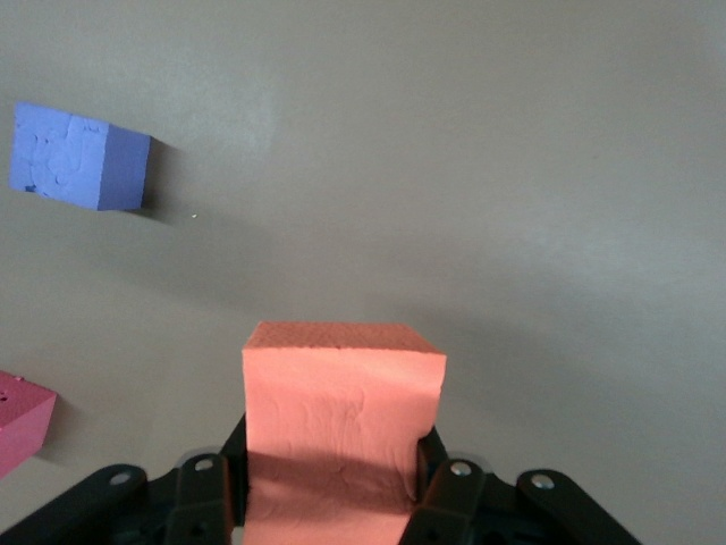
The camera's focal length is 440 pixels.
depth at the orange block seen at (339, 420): 125 millimetres
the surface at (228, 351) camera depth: 378 millimetres
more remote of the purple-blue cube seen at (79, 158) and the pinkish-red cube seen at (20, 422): The pinkish-red cube
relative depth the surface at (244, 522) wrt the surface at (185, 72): -209 millimetres
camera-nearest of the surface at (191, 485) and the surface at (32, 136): The surface at (191, 485)
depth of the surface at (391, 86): 336 millimetres
